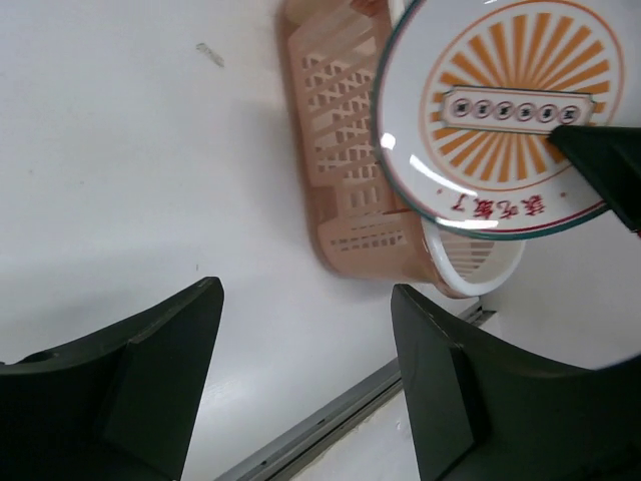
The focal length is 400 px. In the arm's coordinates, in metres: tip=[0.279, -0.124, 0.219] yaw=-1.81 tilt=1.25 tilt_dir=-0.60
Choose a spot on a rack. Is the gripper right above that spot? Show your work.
Rack: at (341, 180)
Going straight down, the gripper lands at: (106, 305)
Error right in the picture ≈ 0.184 m
Error up in the picture ≈ 0.131 m
Picture right, in the arm's axes = (cos(yaw), sin(yaw)) = (cos(-1.81), sin(-1.81)) = (-0.237, -0.972)
Picture up, in the arm's axes = (-sin(yaw), cos(yaw)) = (0.972, -0.237)
Move = error right · picture right + error up · picture up = 0.184 · (-0.237, -0.972) + 0.131 · (0.972, -0.237) = (0.084, -0.210) m
New position = tip + move = (0.279, -0.124) + (0.084, -0.210) = (0.363, -0.334) m
Distance to move = √(0.084² + (-0.210)²) = 0.226 m
Lined up (within 0.02 m)? 0.226 ≥ 0.02, so no
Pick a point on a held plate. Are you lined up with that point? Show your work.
Held plate: at (501, 100)
Going straight down, the gripper lands at: (106, 305)
Error right in the picture ≈ 0.134 m
Error up in the picture ≈ 0.125 m
Picture right, in the arm's axes = (cos(yaw), sin(yaw)) = (cos(-1.81), sin(-1.81)) = (-0.237, -0.972)
Picture up, in the arm's axes = (-sin(yaw), cos(yaw)) = (0.972, -0.237)
Move = error right · picture right + error up · picture up = 0.134 · (-0.237, -0.972) + 0.125 · (0.972, -0.237) = (0.090, -0.160) m
New position = tip + move = (0.279, -0.124) + (0.090, -0.160) = (0.369, -0.284) m
Distance to move = √(0.090² + (-0.160)²) = 0.184 m
Lined up (within 0.02 m)? 0.184 ≥ 0.02, so no
